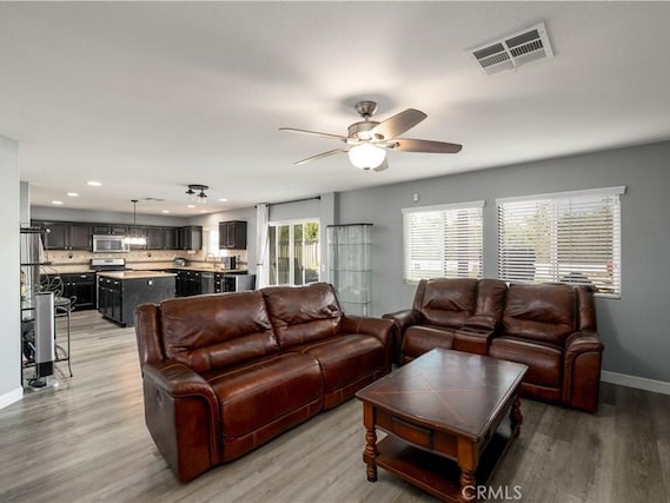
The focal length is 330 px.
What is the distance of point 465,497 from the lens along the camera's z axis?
5.73 ft

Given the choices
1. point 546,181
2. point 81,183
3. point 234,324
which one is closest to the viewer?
point 234,324

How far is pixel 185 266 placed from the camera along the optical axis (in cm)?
1024

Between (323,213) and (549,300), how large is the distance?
399 cm

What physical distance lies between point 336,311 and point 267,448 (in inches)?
67.9

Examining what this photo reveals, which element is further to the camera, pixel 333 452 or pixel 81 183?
pixel 81 183

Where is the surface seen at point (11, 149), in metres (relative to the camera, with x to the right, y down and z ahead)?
(-3.10, -0.98, 3.22)

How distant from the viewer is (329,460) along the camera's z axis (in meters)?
2.32

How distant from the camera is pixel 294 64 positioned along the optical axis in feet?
6.32

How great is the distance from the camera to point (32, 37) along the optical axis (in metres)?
1.68

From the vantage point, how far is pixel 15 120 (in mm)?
2776

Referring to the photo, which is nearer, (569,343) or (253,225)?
(569,343)

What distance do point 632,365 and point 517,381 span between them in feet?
7.19

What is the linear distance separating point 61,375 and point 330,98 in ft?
14.0

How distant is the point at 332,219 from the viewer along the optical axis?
20.3 ft

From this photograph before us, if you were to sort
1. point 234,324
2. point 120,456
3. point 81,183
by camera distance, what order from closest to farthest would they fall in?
point 120,456 → point 234,324 → point 81,183

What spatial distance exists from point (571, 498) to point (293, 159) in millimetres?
3776

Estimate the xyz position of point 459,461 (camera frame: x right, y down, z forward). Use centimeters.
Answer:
(65, 110, 176)

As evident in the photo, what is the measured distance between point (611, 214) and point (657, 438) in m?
2.22

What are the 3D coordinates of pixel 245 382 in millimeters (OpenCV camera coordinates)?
(-633, 921, 2364)

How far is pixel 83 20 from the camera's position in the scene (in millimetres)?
1557

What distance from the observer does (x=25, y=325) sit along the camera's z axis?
3893 mm
